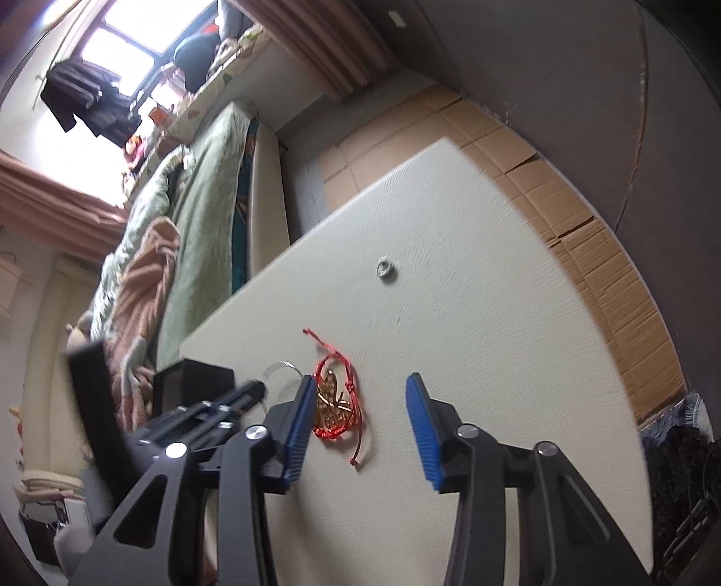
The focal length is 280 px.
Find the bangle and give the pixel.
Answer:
(282,371)

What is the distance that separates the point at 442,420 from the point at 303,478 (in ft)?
0.504

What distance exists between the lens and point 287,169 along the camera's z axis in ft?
4.226

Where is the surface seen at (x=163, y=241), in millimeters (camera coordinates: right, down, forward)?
(-467, -158, 522)

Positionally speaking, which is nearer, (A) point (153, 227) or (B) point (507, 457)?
(B) point (507, 457)

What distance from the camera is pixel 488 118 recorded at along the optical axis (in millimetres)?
712

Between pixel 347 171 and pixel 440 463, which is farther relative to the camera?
pixel 347 171

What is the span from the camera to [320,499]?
167 mm

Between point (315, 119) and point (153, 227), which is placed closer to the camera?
point (153, 227)

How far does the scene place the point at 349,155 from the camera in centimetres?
103.8

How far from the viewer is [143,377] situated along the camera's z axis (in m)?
0.382

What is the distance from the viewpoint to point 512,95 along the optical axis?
49.8 centimetres

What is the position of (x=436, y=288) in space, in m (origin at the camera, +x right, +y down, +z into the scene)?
(0.048, -0.012, 0.169)

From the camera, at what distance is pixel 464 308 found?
0.510 ft

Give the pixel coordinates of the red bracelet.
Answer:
(335, 408)

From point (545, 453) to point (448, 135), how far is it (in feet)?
3.265

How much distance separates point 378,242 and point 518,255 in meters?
0.105

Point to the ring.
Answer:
(385, 270)

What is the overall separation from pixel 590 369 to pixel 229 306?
342 mm

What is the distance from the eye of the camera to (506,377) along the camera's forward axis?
0.425 feet
